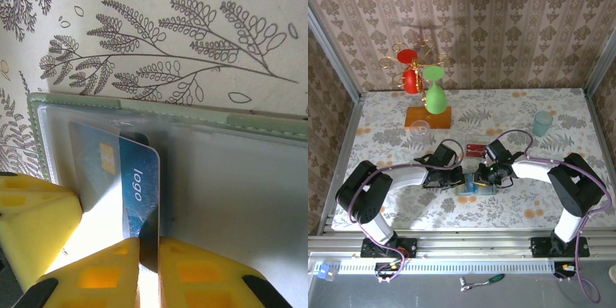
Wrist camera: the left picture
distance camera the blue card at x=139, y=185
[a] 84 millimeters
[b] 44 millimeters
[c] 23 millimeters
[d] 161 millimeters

[a]

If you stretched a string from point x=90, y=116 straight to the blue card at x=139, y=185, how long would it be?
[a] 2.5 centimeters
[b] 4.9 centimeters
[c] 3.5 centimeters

[c]

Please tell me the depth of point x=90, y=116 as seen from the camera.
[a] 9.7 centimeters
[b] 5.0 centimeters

[a]

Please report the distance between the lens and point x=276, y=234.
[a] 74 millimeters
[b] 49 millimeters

[a]

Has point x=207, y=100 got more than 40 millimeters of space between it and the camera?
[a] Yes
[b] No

[a]

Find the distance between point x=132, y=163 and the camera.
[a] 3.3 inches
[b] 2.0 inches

[a]

